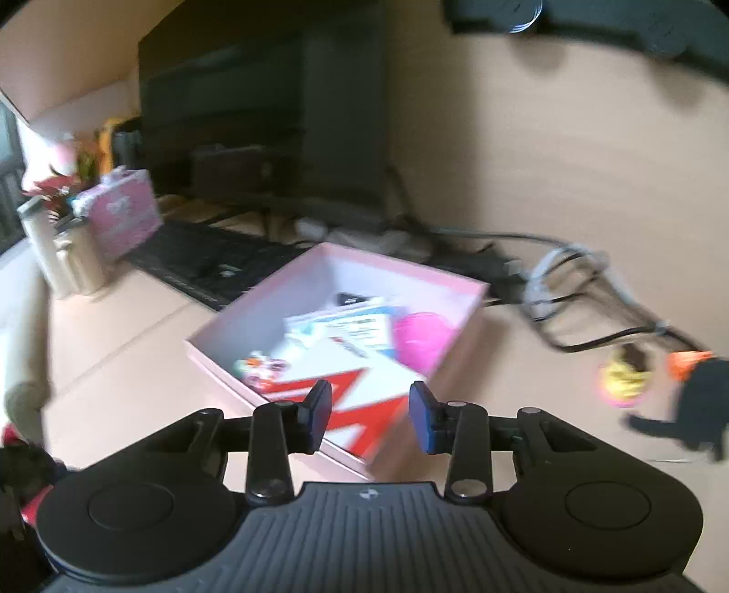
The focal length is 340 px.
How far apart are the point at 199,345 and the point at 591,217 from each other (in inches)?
16.25

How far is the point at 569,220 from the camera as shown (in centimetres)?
32.0

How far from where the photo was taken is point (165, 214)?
0.677 metres

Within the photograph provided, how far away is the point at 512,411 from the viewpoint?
257mm

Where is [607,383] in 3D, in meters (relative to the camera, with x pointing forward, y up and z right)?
(0.251, -0.075, 0.221)

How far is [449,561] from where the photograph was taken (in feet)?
0.121

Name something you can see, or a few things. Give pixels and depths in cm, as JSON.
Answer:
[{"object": "pink box", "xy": [255, 300], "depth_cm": 32.3}, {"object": "pink case", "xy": [121, 219], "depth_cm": 54.3}, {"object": "yellow-pink trinket", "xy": [622, 378], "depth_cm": 23.9}]

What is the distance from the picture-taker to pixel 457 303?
31.5 centimetres

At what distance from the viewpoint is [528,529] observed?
4.0cm

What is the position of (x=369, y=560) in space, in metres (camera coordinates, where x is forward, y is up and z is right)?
(0.038, -0.037, 0.000)

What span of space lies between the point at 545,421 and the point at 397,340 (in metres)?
0.214

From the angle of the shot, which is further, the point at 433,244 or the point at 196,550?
the point at 433,244

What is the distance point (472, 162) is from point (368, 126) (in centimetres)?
14.4

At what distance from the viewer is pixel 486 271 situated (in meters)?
0.367

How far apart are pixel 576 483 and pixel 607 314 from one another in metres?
0.368

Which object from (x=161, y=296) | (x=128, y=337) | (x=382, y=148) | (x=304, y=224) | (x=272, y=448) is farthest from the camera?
(x=304, y=224)

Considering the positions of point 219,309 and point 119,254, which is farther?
point 119,254

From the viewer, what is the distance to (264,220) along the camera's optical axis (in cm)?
57.1
